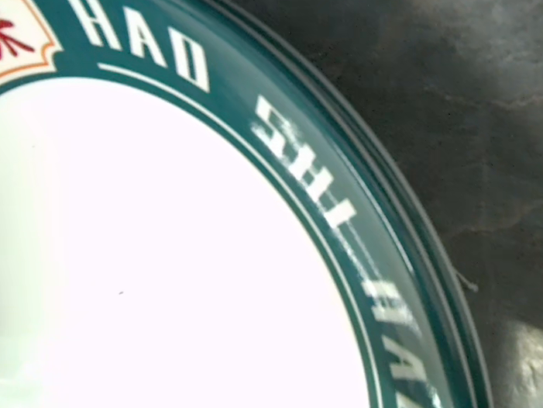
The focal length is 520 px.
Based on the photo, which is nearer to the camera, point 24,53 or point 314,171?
point 314,171

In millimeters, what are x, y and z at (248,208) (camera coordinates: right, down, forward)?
(-4, 0, 121)

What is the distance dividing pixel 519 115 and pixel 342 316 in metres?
0.06

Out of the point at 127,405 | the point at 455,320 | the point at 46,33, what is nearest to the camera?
the point at 455,320

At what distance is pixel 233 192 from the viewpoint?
4.78 inches

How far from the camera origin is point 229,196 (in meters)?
0.12

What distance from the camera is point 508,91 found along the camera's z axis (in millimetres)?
98

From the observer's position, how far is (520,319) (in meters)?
0.11

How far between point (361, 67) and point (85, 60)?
6.1 centimetres

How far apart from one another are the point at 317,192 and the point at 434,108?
0.03 metres

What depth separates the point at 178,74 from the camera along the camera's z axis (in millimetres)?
111

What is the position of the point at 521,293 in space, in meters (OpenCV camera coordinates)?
(0.056, 0.019, 0.108)

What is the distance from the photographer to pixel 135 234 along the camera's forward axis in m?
0.14

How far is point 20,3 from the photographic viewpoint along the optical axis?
0.12m

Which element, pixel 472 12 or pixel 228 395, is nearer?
pixel 472 12

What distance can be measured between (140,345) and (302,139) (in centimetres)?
8.7

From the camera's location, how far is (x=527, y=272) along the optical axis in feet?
0.35

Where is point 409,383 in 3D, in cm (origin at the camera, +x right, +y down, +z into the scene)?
(2.7, 3.2, 10.1)

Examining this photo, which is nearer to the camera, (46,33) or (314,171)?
(314,171)

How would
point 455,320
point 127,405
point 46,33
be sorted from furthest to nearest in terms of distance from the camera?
point 127,405 → point 46,33 → point 455,320

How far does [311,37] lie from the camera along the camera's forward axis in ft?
0.39

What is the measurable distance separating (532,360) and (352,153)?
66 millimetres

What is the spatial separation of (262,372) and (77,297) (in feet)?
0.19
